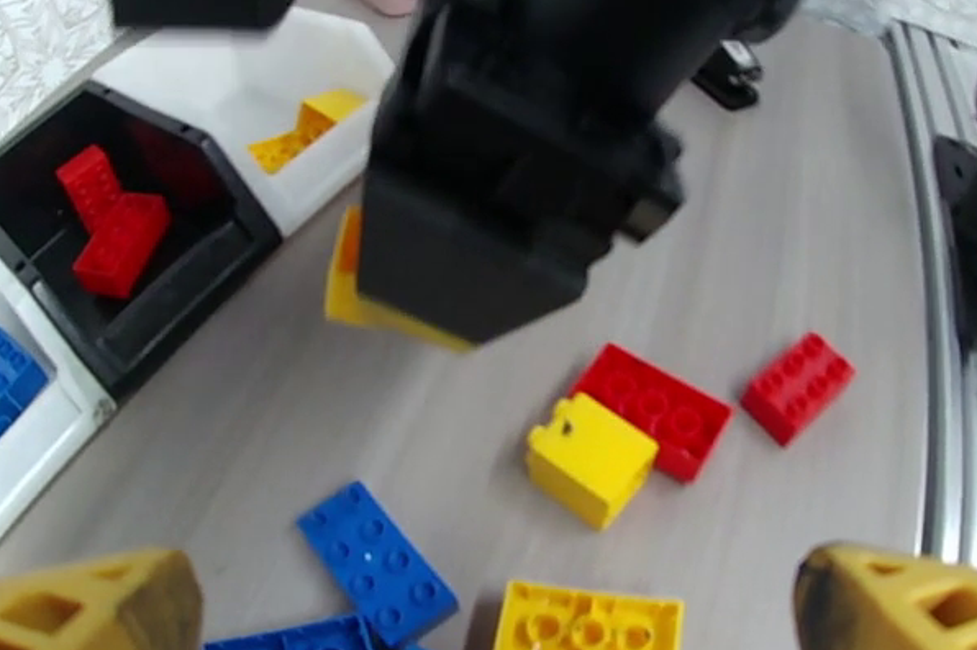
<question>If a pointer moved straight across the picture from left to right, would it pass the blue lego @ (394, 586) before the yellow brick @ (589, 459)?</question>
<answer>yes</answer>
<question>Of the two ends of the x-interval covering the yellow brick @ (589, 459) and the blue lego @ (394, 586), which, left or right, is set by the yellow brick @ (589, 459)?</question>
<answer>right</answer>
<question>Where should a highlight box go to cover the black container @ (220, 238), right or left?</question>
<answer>left</answer>
